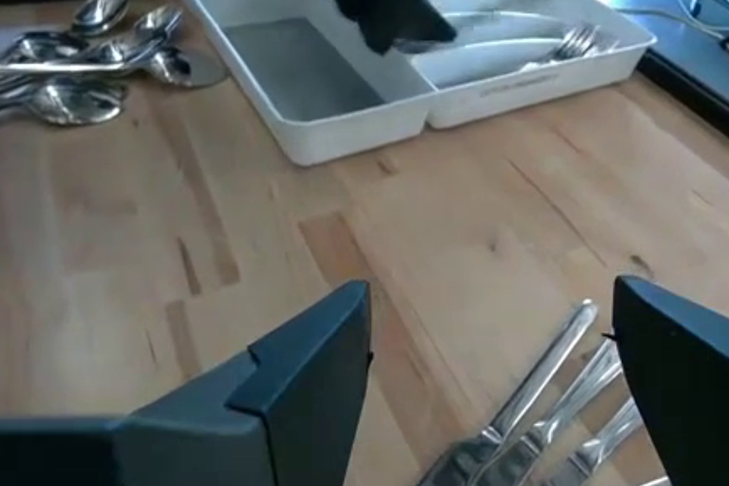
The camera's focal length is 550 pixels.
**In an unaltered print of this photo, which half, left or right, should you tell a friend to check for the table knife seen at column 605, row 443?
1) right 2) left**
1

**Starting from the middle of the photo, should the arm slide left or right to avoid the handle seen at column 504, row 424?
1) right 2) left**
2

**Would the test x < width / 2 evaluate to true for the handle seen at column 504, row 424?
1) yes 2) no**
2

